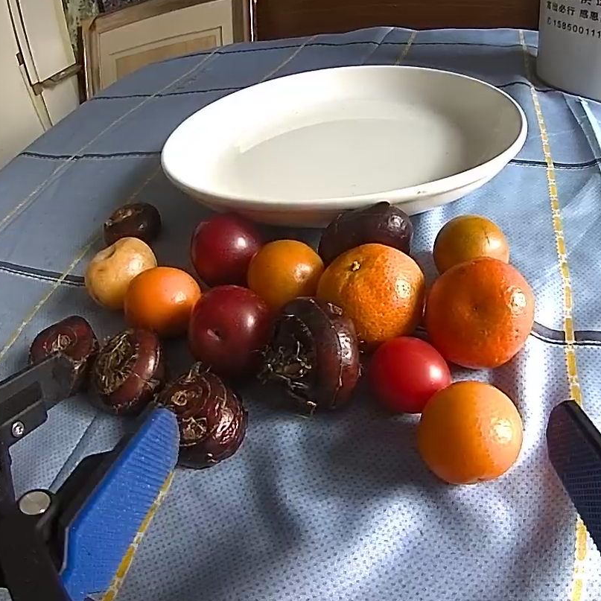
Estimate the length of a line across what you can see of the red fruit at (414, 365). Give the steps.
True size ≈ 2.8 cm
Edge pixels: (379, 399), (433, 347)
Size in pixels = sqrt((433 - 379)^2 + (399 - 347)^2) = 75 px
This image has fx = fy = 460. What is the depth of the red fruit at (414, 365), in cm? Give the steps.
Distance = focal length * true size / size in pixels = 460 * 2.8 / 75 = 17.2 cm
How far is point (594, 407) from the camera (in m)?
0.165
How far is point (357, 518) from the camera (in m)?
0.144
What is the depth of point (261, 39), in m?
1.190
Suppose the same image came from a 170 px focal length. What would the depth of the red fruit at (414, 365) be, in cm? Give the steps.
Distance = focal length * true size / size in pixels = 170 * 2.8 / 75 = 6.3 cm
